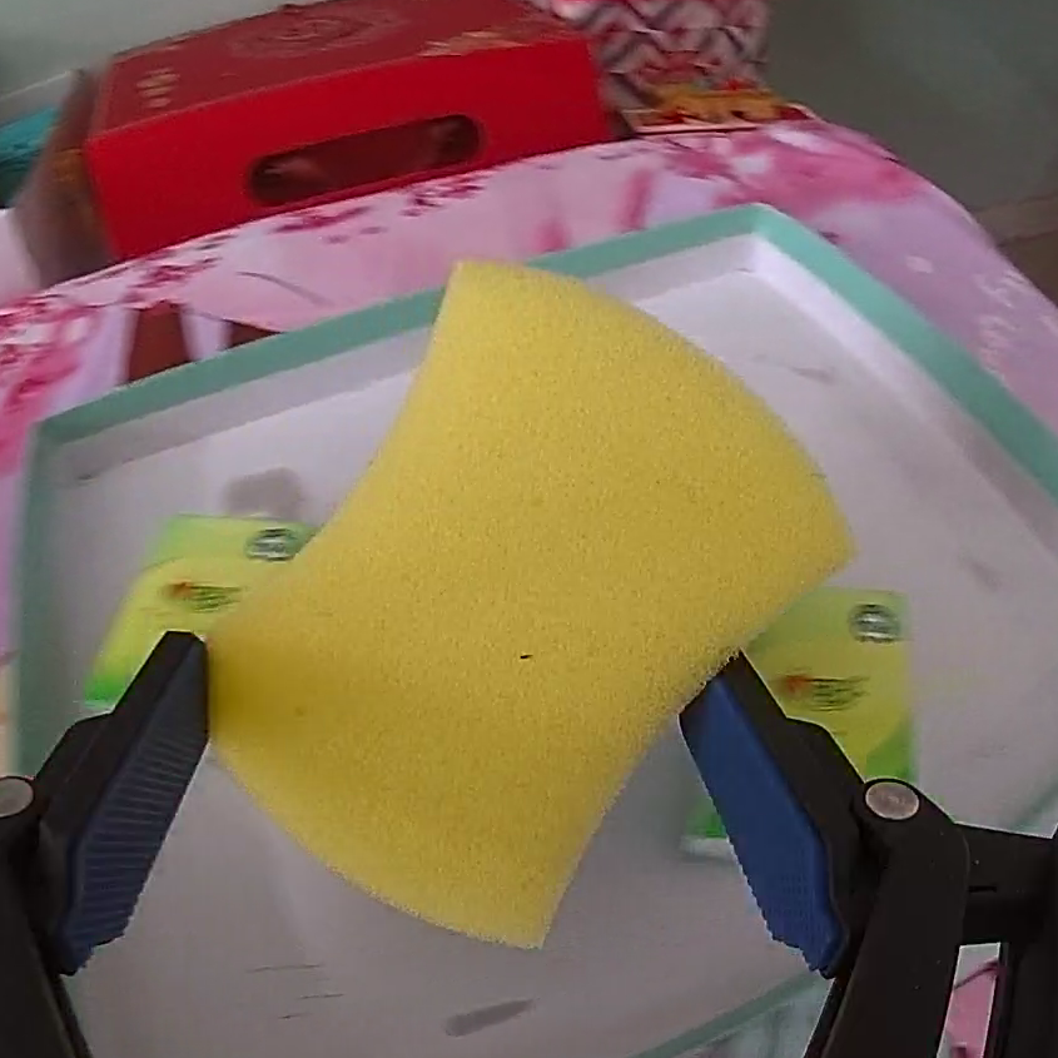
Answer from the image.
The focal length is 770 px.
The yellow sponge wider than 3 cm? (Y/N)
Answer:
Y
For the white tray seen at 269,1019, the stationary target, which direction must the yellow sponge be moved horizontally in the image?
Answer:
left
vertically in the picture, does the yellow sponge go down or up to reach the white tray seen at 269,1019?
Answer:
down
